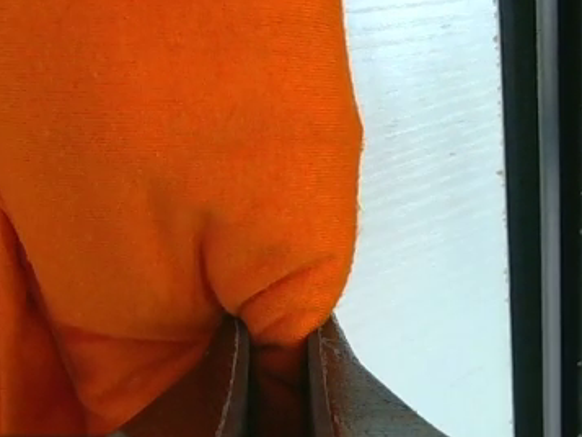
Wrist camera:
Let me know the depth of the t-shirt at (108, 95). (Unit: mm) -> 117 mm
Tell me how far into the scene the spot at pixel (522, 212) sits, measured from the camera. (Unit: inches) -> 9.1 in
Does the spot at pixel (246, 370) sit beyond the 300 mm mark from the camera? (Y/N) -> N
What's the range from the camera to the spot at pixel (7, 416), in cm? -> 13.6 cm
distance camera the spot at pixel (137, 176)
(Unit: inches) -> 4.7 in
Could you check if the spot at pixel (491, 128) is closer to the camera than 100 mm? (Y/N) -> N
